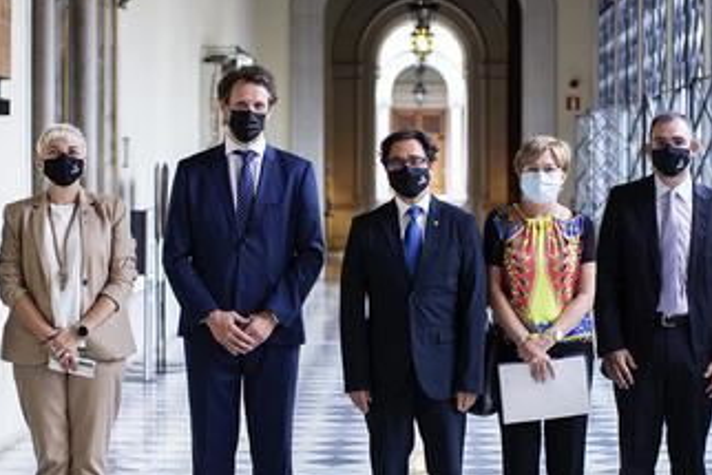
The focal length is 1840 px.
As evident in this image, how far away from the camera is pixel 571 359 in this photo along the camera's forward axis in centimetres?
640

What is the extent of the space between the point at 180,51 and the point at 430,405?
39.6 feet

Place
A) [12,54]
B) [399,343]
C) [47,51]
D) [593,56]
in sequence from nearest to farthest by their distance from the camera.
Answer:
[399,343] → [12,54] → [47,51] → [593,56]

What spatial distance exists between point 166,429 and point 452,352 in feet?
16.5

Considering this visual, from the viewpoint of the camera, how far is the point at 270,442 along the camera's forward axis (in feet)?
21.9

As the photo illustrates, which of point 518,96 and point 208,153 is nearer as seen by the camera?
point 208,153

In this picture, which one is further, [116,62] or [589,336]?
[116,62]

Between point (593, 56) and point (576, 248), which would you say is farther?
point (593, 56)

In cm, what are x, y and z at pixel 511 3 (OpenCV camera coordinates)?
(247, -371, 2910)

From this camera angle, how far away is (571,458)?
6483 millimetres

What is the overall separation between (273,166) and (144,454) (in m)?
3.98

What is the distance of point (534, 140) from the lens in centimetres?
666

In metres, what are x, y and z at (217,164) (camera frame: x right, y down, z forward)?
(-0.49, -0.26, 6.63)

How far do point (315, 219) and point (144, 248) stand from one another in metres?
7.99

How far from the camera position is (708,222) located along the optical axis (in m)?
6.59

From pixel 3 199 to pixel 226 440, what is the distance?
408 centimetres

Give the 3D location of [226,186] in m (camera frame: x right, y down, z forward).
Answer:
(-0.46, -0.18, 6.62)

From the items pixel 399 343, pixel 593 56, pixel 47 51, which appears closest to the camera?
pixel 399 343

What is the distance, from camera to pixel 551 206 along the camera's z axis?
21.4 ft

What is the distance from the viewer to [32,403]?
657 centimetres

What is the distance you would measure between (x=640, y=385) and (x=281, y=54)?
66.3 feet

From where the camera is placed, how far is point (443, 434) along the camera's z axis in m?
6.42

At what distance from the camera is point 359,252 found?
645 cm
